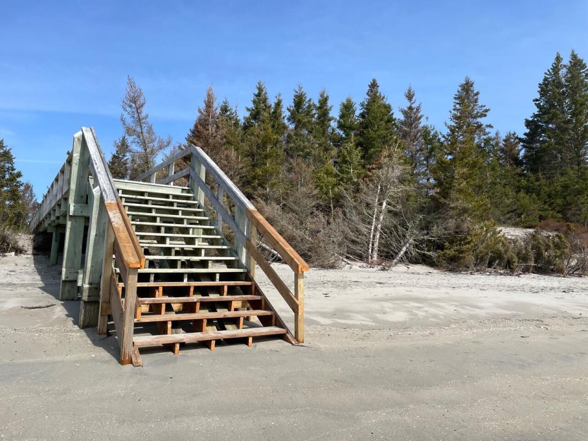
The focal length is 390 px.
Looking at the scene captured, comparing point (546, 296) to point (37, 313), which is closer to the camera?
point (37, 313)

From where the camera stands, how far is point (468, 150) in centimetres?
1911

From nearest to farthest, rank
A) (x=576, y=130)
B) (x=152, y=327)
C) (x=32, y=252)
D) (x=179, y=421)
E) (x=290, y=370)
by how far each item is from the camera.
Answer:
(x=179, y=421), (x=290, y=370), (x=152, y=327), (x=32, y=252), (x=576, y=130)

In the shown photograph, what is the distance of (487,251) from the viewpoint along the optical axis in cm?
1534

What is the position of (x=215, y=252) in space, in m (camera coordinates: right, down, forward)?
(-2.37, 0.97, 11.80)

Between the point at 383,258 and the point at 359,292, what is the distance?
345 inches

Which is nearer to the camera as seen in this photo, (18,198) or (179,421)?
(179,421)

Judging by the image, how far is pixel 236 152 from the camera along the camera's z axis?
85.6ft

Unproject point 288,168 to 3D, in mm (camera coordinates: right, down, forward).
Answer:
(-354, -3564, 26641)

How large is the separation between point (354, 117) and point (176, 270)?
1243 inches

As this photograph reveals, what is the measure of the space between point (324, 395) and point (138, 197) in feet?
16.4

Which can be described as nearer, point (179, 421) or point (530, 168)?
point (179, 421)

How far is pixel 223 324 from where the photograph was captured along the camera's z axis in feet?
15.4

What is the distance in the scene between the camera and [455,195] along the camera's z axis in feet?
59.7

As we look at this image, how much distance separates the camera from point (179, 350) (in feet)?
13.1

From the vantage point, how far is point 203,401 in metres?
2.84

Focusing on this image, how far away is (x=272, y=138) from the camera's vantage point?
92.4ft

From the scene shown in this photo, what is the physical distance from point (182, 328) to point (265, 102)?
31.5m

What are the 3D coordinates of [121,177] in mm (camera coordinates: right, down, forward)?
(-12029, -3013, 27312)

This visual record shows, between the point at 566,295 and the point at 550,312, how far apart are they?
2788mm

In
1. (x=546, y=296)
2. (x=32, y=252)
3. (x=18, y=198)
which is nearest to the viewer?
(x=546, y=296)

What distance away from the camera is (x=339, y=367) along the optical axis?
371cm

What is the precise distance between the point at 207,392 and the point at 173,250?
123 inches
